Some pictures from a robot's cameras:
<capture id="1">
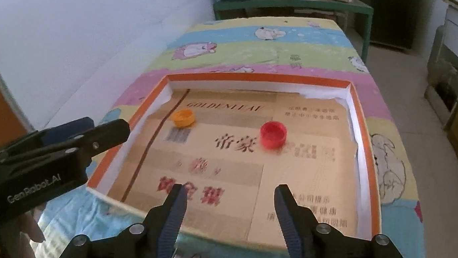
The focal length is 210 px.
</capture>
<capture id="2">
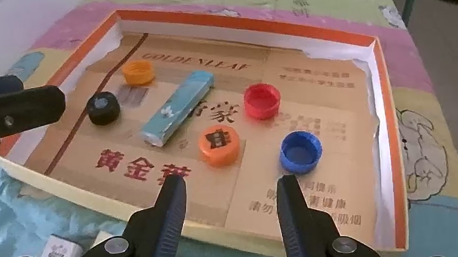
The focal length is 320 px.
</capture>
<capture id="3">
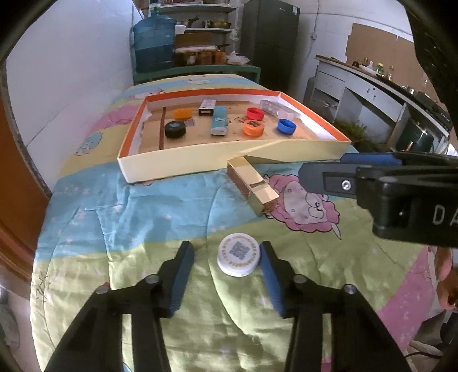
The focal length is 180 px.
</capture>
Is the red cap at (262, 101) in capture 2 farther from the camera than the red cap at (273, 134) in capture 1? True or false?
true

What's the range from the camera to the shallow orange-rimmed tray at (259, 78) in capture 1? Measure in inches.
11.5 inches

